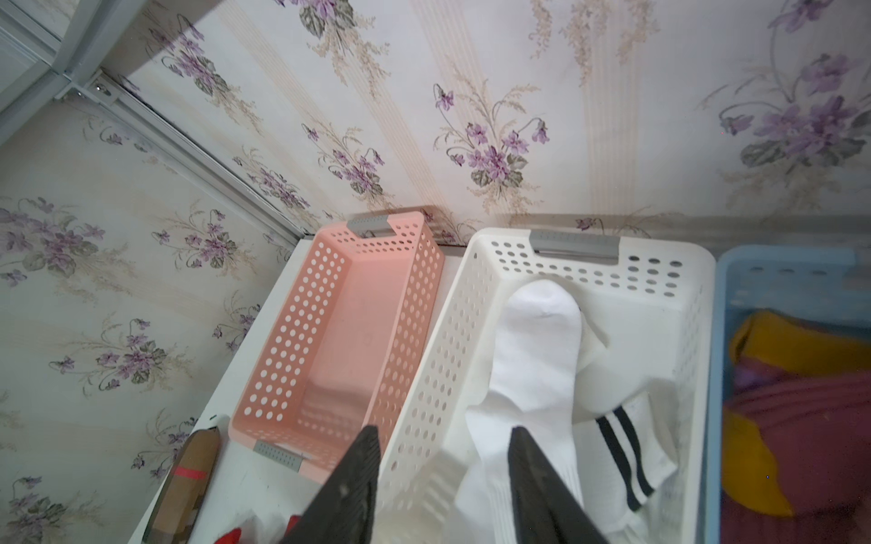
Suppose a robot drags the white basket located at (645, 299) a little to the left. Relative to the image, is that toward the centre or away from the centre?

toward the centre

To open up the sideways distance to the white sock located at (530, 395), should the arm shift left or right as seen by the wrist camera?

left

